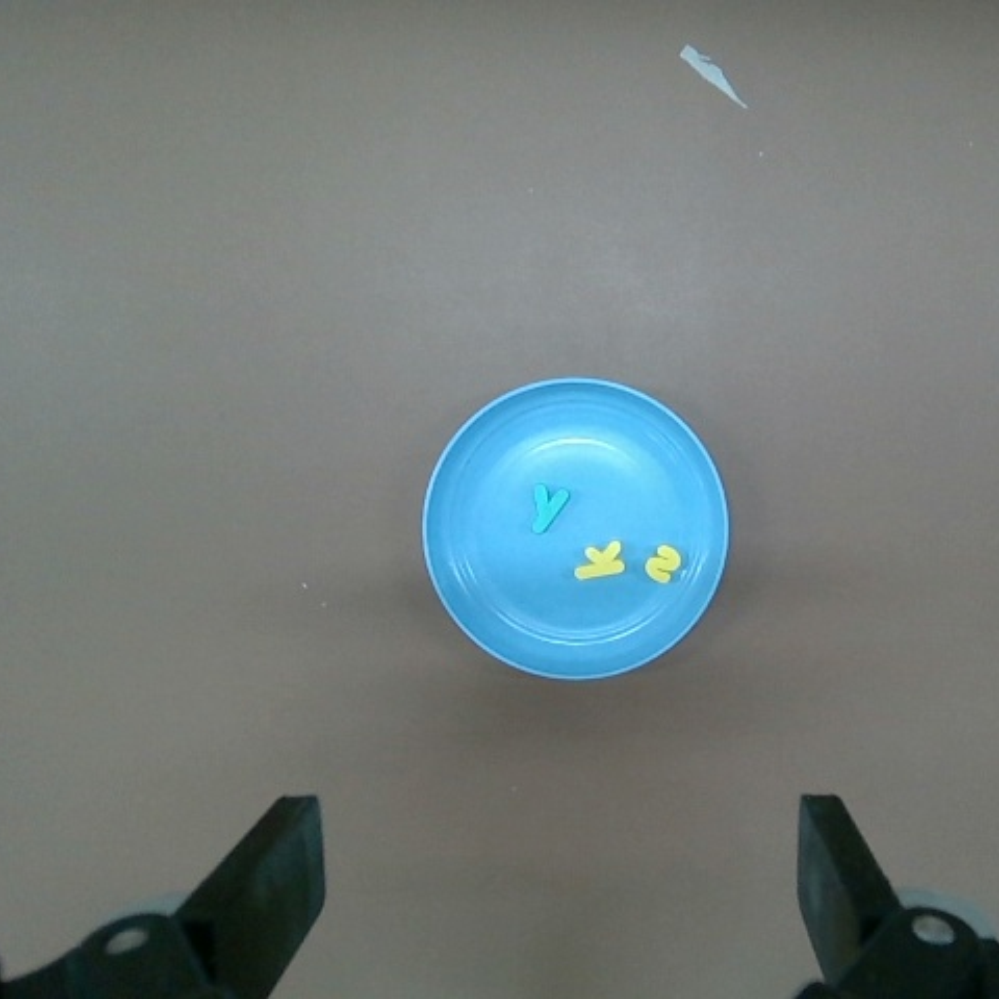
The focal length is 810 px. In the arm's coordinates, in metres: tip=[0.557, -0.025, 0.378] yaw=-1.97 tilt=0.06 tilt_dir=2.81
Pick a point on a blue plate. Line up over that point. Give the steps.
Blue plate: pixel (569, 467)
Spot straight below the gripper: (596, 517)
Error right in the picture: about -0.018 m
Error up in the picture: about 0.034 m
Picture right, in the arm's axes = (cos(yaw), sin(yaw)) = (cos(-1.97), sin(-1.97)) = (-0.389, -0.921)
Picture up, in the arm's axes = (-sin(yaw), cos(yaw)) = (0.921, -0.389)
Move = error right * picture right + error up * picture up = -0.018 * (-0.389, -0.921) + 0.034 * (0.921, -0.389) = (0.038, 0.003) m
Goal = tip + move = (0.557, -0.025) + (0.038, 0.003) = (0.595, -0.022) m
Distance to move = sqrt(0.038^2 + 0.003^2) = 0.038 m
Lined up to begin with (within 0.02 m)? 0.038 >= 0.02, so no
